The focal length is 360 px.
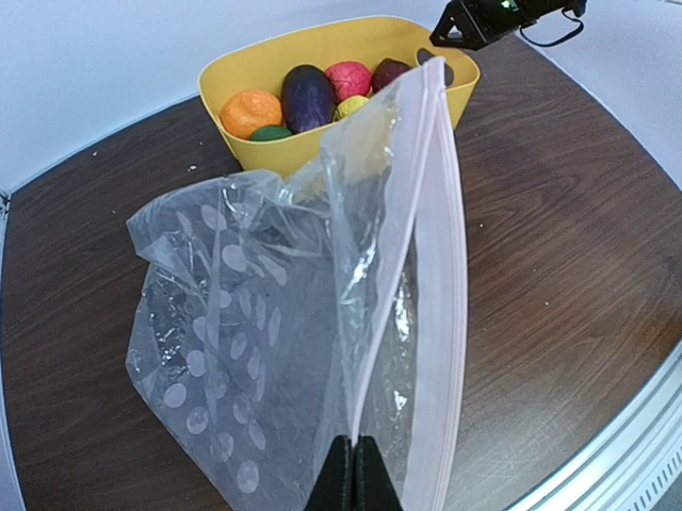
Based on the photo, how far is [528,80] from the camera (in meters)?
0.564

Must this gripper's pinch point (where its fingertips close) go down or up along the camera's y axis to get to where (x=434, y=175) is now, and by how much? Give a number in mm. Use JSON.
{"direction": "up", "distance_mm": 77}

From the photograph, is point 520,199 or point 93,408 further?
point 520,199

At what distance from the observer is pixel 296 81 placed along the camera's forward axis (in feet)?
1.377

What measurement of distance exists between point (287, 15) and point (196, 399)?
58.8 cm

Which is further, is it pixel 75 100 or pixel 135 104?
pixel 135 104

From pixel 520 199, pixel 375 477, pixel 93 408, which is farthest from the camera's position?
pixel 520 199

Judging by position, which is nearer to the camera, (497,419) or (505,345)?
(497,419)

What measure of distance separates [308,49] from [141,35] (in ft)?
0.890

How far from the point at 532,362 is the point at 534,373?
0.012 meters

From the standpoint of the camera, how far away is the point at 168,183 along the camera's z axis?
43.5cm

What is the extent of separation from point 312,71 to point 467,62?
0.201 metres

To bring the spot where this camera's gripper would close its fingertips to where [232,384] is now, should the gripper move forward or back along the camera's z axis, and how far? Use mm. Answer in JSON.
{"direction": "forward", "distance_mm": 197}

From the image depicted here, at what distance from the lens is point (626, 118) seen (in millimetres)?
549

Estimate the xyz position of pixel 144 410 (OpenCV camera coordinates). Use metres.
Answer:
(-0.208, 0.146, 0.303)

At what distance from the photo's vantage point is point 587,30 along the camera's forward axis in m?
0.528

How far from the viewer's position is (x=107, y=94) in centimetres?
45.3

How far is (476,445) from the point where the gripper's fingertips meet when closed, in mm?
260

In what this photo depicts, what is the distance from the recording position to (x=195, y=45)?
1.544ft

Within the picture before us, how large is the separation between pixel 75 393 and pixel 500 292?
0.489 meters

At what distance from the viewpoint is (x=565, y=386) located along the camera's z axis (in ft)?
1.036

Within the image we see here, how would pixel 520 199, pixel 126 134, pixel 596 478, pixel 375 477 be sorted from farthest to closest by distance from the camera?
1. pixel 126 134
2. pixel 520 199
3. pixel 596 478
4. pixel 375 477

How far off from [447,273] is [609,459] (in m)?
0.372

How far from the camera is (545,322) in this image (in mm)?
350

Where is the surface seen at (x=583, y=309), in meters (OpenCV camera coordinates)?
(0.272, 0.050, 0.356)

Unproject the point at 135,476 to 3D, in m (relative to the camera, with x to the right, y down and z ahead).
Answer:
(-0.213, 0.209, 0.271)

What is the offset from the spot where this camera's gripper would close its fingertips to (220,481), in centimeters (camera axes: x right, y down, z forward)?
(-11.9, 14.3, 17.9)
